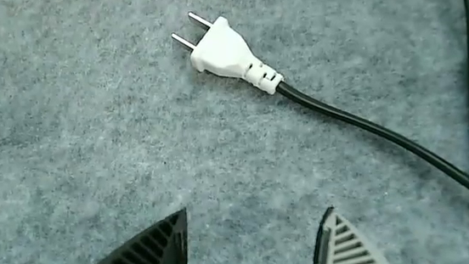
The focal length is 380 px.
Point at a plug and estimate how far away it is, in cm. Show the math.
Position in the image: (223, 54)
Edge pixels: (212, 72), (244, 40)
Size in pixels = √((244 − 212)² + (72 − 40)²) = 45 px
True size ≈ 1.9 cm
Depth = focal length × true size ÷ size in pixels = 380 × 1.9 ÷ 45 = 16.0 cm
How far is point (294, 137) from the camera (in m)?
0.159
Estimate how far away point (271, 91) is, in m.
0.162
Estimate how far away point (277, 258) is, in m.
0.149
